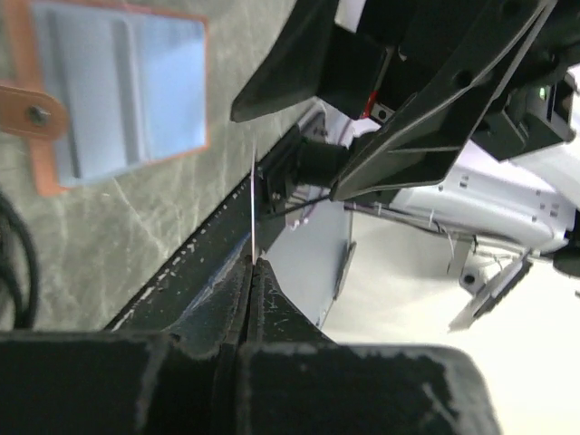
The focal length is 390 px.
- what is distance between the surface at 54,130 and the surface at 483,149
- ~305 millimetres
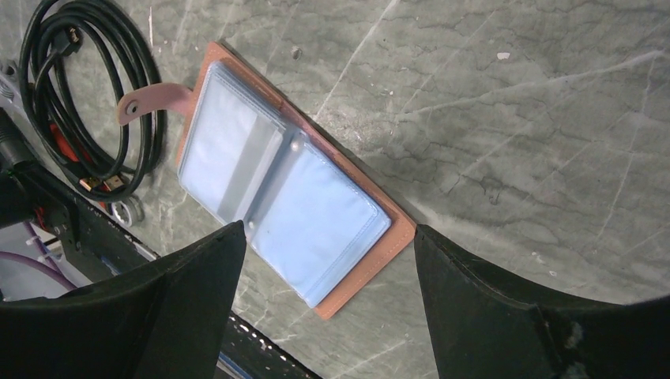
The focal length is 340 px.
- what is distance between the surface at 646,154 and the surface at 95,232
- ~473 millimetres
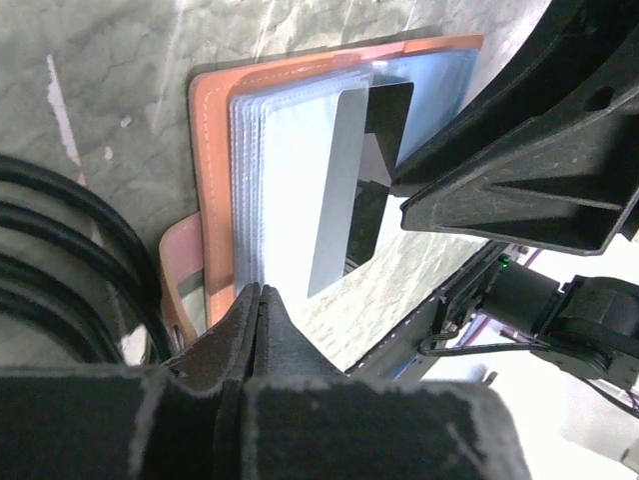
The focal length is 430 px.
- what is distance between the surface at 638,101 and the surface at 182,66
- ~148 millimetres
